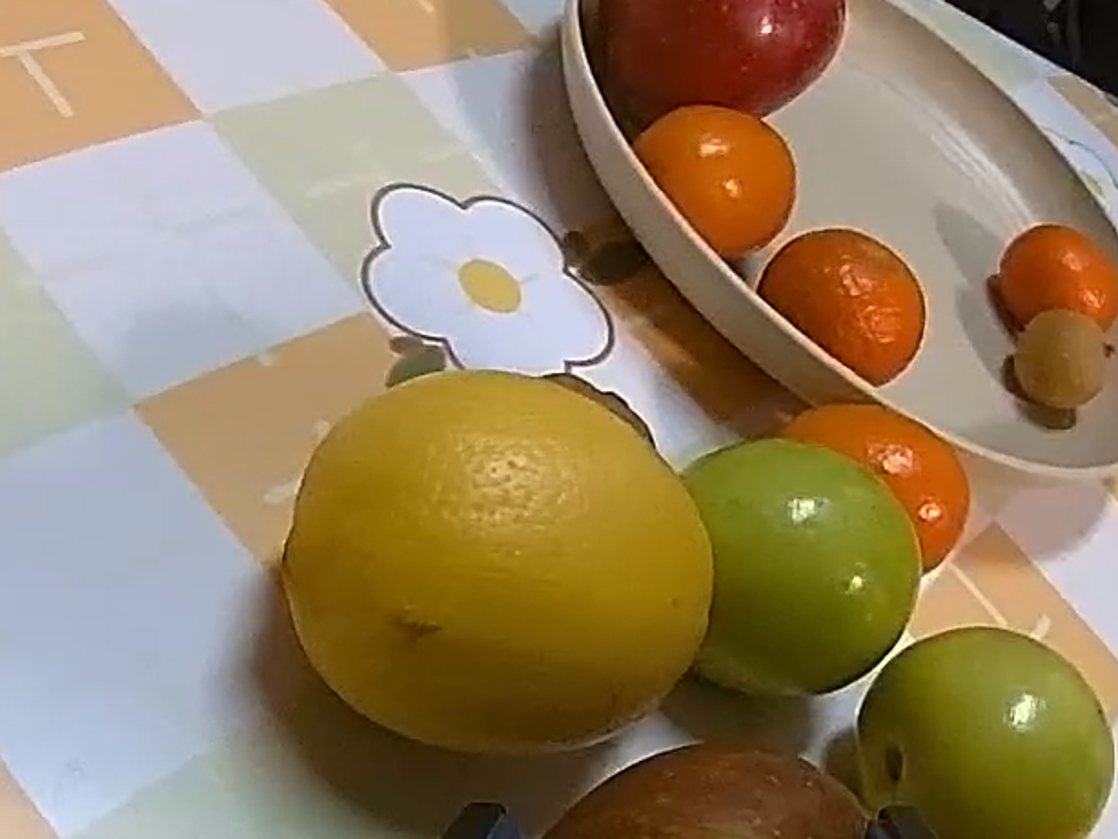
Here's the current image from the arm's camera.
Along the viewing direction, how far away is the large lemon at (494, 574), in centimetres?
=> About 17.3 cm.
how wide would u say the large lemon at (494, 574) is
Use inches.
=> About 2.4 in.
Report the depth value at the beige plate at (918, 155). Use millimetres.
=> About 402 mm.
